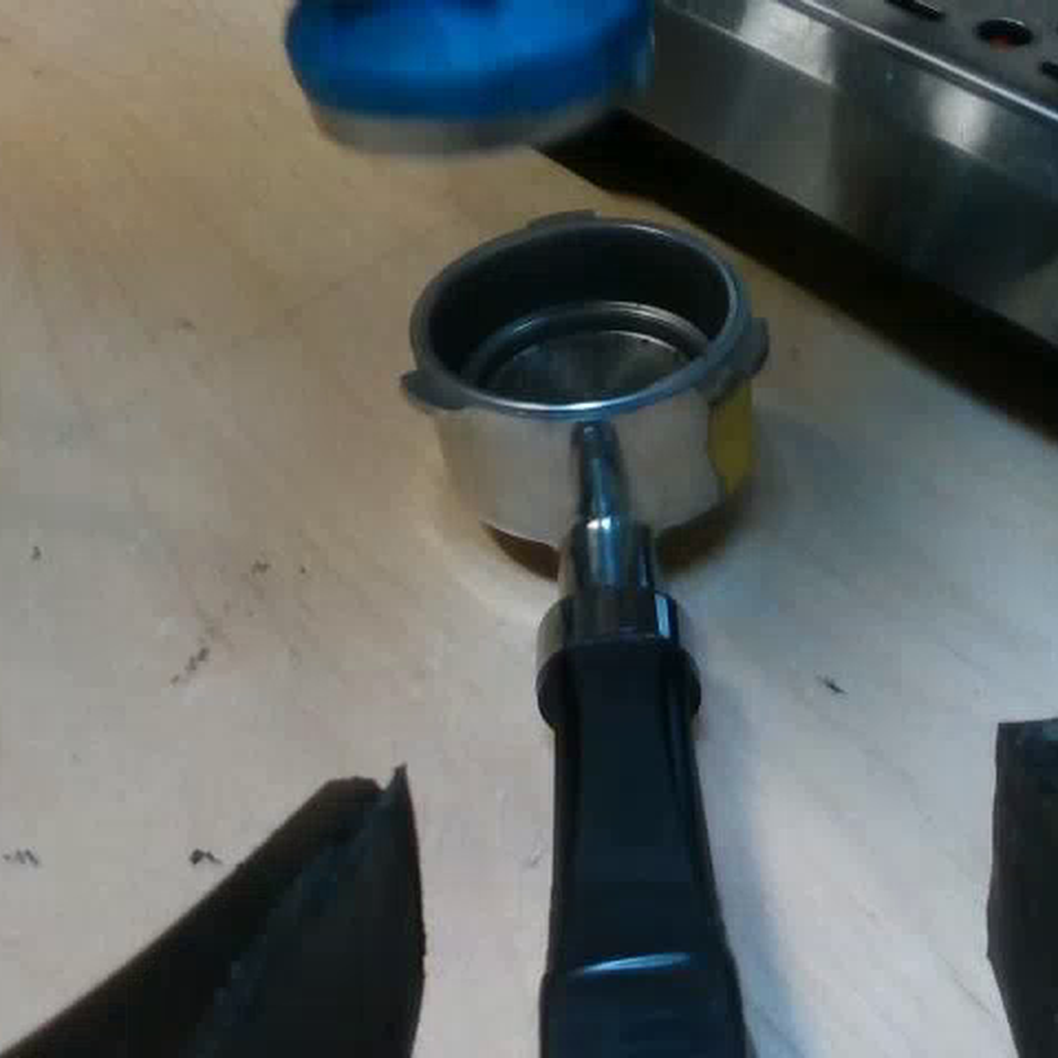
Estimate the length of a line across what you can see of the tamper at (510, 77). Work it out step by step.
True span ≈ 4.7 cm
Edge pixels: (294, 77), (646, 77)
Apparent span = 646 - 294 = 352 px
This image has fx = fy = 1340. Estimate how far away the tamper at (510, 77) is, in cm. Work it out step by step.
Distance = focal length · true span / apparent span = 1340 · 4.7 / 352 = 17.9 cm
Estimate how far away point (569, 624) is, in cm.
21.3
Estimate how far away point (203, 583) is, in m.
0.244
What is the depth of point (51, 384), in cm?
27.7
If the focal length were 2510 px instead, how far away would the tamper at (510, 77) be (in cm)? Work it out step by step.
Distance = focal length · true span / apparent span = 2510 · 4.7 / 352 = 33.5 cm
